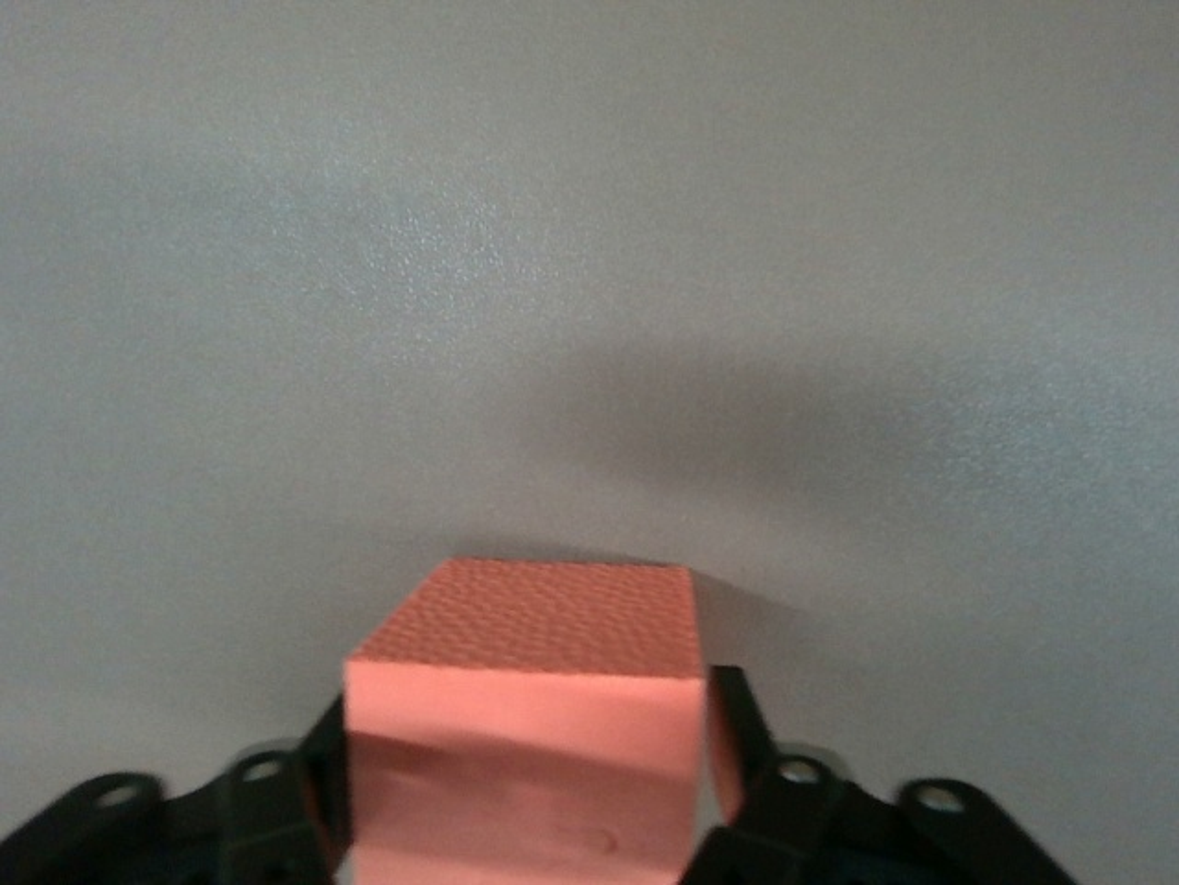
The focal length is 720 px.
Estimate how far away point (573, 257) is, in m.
0.165
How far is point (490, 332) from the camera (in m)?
0.169
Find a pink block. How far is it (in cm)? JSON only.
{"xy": [525, 699], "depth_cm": 11.8}
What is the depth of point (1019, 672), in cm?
17.0
